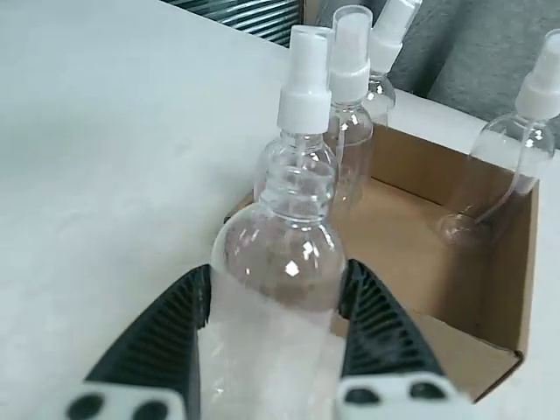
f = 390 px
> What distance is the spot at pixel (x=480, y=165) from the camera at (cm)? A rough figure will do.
27 cm.
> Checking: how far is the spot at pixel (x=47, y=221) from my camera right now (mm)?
271 mm.
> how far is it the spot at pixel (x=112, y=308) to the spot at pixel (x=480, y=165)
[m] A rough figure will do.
0.25 m.
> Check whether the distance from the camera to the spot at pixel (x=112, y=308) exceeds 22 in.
No.
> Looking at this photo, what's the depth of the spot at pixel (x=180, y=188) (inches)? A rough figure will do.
12 in.
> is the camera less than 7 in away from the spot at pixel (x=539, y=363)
No.
